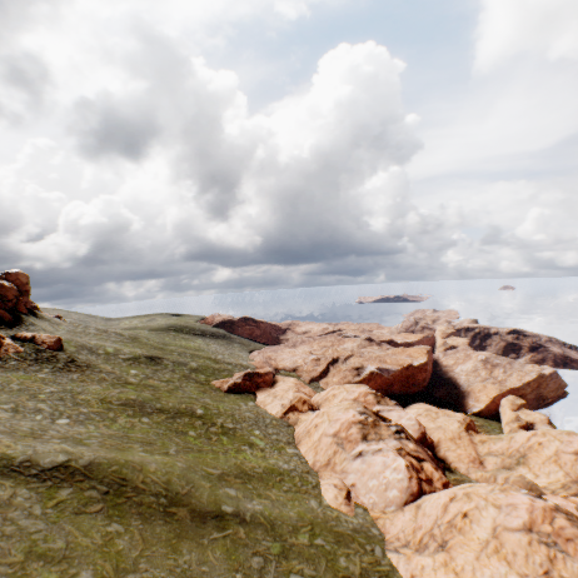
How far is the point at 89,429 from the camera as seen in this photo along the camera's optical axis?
34.4 m

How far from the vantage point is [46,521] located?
64.8ft

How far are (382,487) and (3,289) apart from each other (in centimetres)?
5513

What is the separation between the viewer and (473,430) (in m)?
59.4

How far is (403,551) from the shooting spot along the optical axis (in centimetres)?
2754

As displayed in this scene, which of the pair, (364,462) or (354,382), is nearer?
(364,462)

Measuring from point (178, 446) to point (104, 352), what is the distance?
29265mm

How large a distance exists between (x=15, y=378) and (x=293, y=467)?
1222 inches

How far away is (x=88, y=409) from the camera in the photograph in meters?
39.2

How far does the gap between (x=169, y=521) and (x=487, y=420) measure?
68.2 m

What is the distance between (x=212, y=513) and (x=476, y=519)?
1747 cm

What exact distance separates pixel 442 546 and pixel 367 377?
152 feet

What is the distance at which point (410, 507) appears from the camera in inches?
1248

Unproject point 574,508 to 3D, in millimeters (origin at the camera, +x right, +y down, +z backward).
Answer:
(26195, 20239, -38733)

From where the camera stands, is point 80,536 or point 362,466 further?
point 362,466

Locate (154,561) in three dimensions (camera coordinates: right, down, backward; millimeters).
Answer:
(-6664, 13393, -19857)

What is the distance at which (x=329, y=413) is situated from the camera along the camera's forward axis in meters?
44.4

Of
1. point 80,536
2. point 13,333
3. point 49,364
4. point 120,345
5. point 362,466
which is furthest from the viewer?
point 120,345

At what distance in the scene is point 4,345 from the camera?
153ft

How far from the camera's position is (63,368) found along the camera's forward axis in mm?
48259

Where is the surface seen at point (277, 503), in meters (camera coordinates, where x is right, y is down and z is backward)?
(-0.97, 15.87, -30.09)

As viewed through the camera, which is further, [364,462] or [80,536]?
[364,462]

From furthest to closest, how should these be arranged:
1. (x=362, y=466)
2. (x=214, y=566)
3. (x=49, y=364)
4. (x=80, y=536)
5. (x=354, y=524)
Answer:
(x=49, y=364)
(x=362, y=466)
(x=354, y=524)
(x=214, y=566)
(x=80, y=536)
